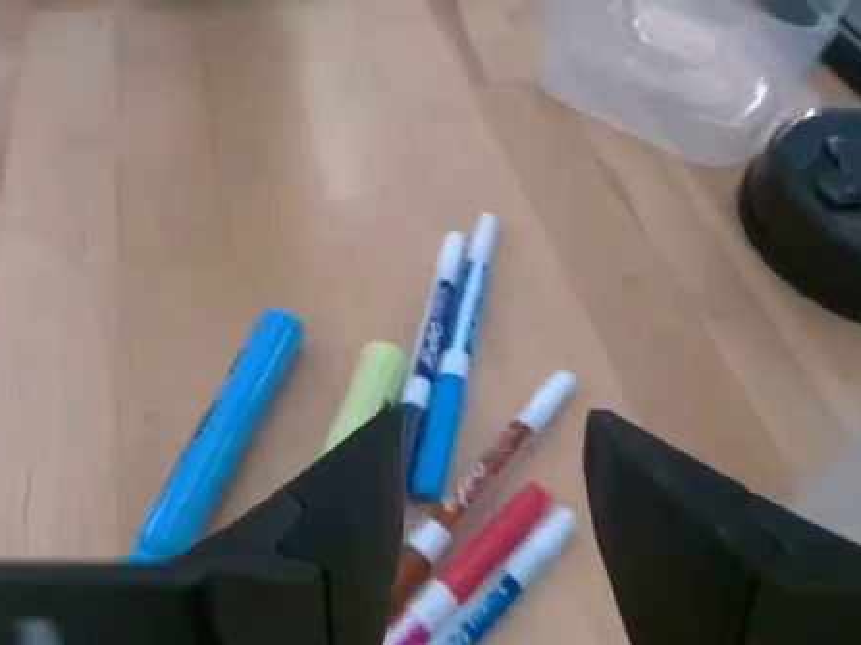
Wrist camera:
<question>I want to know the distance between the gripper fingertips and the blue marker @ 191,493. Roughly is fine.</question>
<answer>Approximately 13 centimeters.</answer>
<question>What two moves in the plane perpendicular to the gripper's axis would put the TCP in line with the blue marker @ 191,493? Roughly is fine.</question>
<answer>Left: 9 centimeters, down: 6 centimeters.</answer>
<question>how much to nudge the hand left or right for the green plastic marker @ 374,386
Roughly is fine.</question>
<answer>Left: 3 centimeters.</answer>
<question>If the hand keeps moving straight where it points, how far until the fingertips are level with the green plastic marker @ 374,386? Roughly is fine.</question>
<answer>Approximately 11 centimeters.</answer>
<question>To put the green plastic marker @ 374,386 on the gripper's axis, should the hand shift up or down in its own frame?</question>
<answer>Down.</answer>
